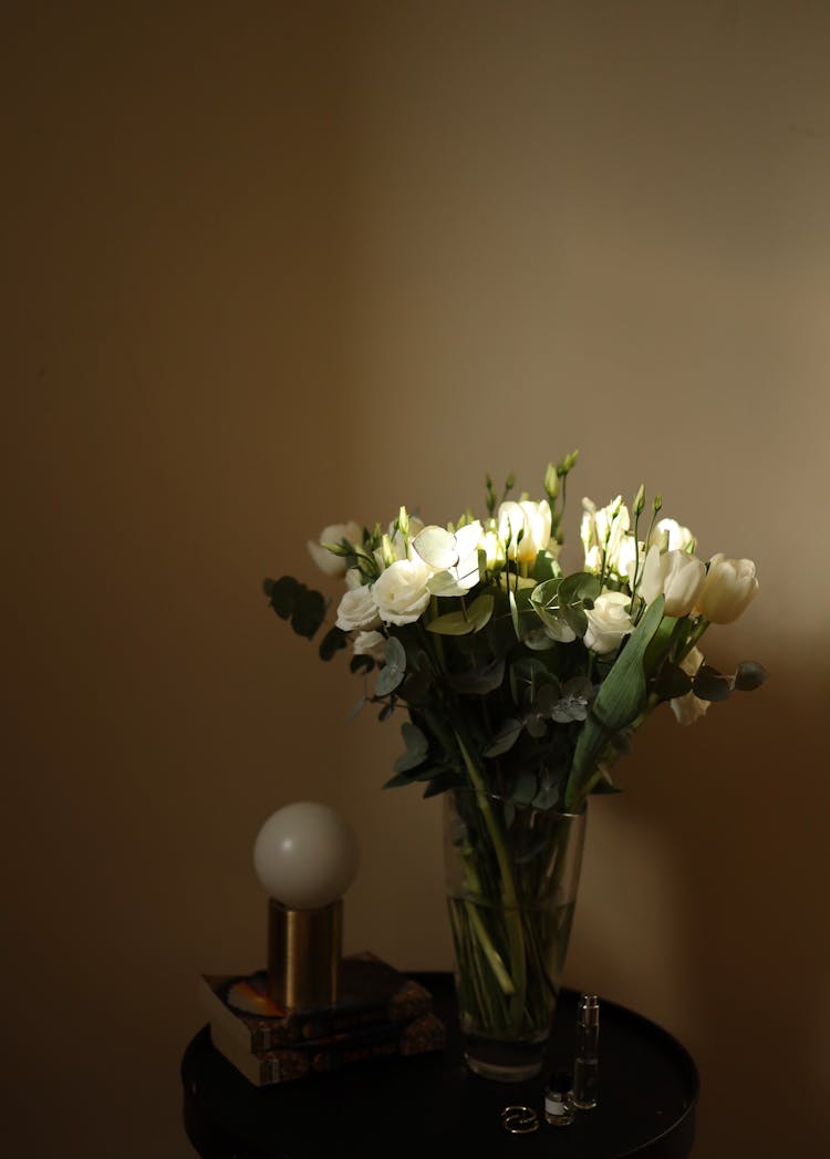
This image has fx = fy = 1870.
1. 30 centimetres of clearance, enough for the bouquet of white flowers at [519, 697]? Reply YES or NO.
NO
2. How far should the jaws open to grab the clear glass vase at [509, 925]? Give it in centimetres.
11 centimetres
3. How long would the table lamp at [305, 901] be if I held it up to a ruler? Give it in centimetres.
20 centimetres
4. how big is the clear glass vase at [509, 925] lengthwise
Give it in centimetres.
26 centimetres
